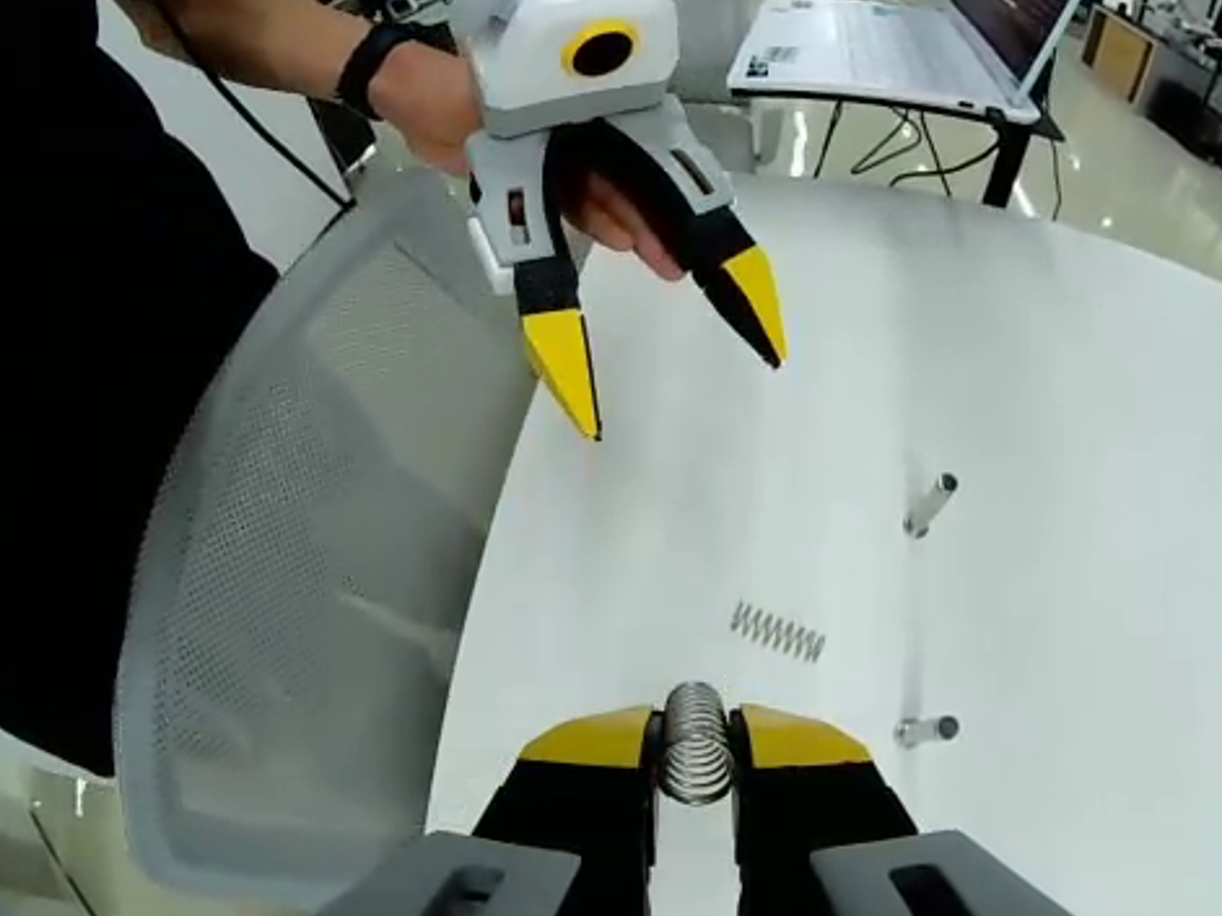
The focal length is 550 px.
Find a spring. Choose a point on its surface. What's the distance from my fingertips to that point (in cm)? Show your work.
Where the fingertips would meet: at (705, 725), depth ~ 12.5 cm
Spring: at (764, 629), depth ~ 29.2 cm
Forward = object depth - fingertip depth = 29.2 - 12.5 = 16.7 cm
Right of the fingertips ~ 3.7 cm
Down from the fingertips ~ 2.3 cm
Total distance = sqrt(forward**2 + right**2 + down**2) = sqrt(16.7**2 + 3.7**2 + 2.3**2) = 17.3 cm
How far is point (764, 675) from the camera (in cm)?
28.0
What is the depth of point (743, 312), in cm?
21.3
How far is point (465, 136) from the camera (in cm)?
19.5
